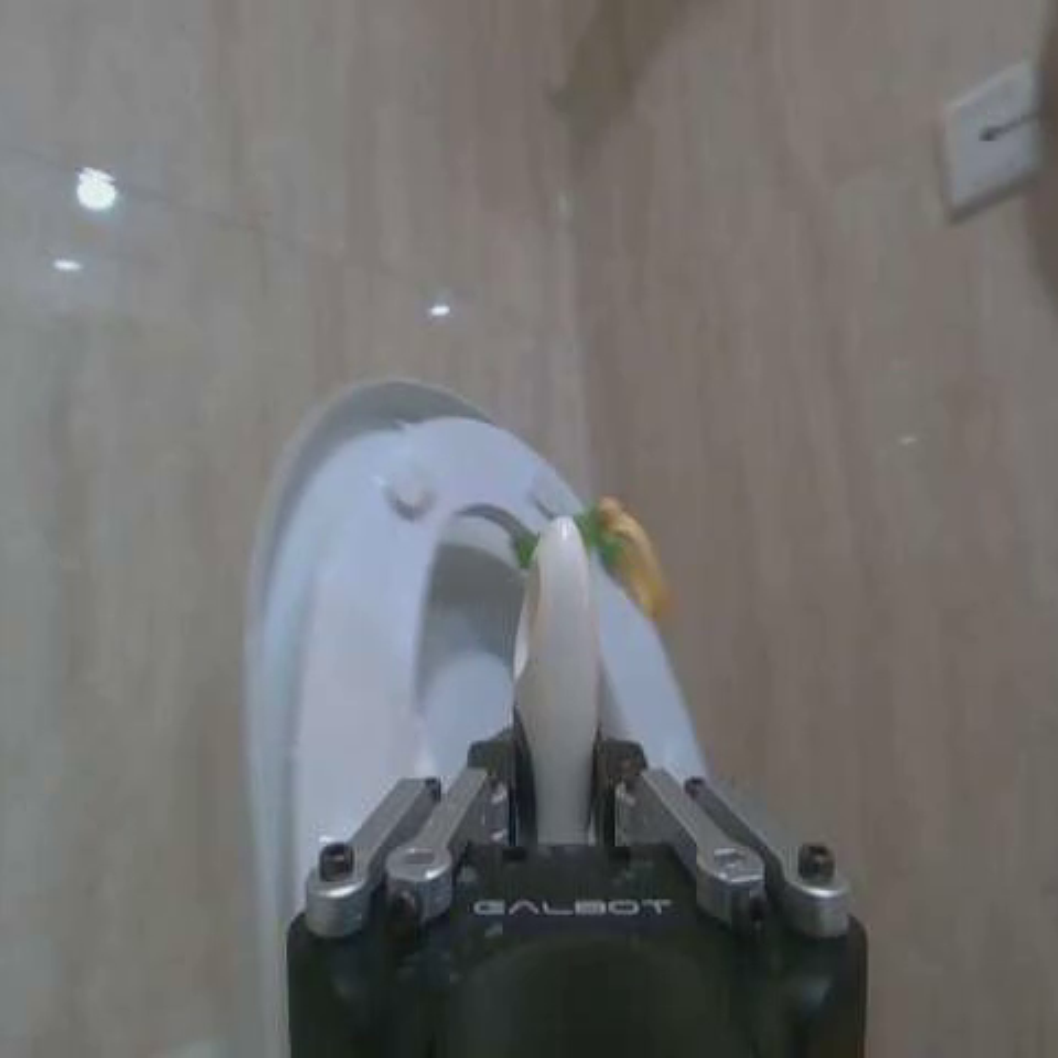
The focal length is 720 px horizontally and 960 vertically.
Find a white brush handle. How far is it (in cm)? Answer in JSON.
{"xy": [556, 640], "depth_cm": 18.7}
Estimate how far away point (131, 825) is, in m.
0.674
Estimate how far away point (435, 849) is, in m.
0.137
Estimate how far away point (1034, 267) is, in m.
0.705
